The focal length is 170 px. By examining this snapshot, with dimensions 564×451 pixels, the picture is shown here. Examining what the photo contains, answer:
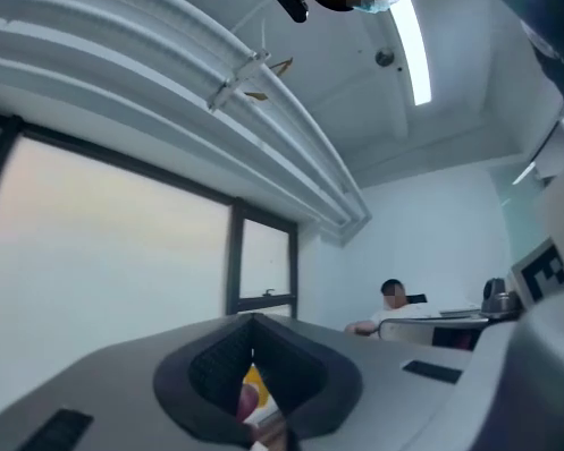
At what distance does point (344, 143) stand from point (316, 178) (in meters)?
1.744

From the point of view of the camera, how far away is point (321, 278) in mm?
1846

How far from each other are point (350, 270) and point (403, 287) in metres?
1.126

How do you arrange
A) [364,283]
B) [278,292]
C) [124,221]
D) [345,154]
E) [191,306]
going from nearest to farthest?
1. [124,221]
2. [191,306]
3. [278,292]
4. [364,283]
5. [345,154]

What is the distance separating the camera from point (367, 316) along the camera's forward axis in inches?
83.94

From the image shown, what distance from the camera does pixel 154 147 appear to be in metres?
0.724

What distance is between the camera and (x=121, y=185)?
0.728 metres

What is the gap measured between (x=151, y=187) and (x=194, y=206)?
0.330 metres

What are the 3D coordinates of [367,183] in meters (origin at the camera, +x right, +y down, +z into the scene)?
(1.389, -0.687, 2.673)

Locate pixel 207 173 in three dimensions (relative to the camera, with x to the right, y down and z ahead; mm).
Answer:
(-485, -348, 1030)

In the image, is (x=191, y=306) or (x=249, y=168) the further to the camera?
(x=249, y=168)

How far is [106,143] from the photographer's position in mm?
593

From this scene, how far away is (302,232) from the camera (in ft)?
6.680

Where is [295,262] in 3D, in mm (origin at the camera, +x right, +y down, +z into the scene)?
(162, 425, 1957)

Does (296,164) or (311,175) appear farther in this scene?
(311,175)

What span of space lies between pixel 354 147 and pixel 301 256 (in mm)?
2209

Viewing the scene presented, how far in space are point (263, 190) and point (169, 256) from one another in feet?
2.702

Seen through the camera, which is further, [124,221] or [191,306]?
[191,306]

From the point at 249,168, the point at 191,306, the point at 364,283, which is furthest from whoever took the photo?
the point at 364,283

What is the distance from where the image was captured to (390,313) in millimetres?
1249

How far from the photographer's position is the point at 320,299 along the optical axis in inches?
68.67

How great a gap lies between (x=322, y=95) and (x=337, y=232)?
6.334 ft

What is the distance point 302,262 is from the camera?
6.375ft
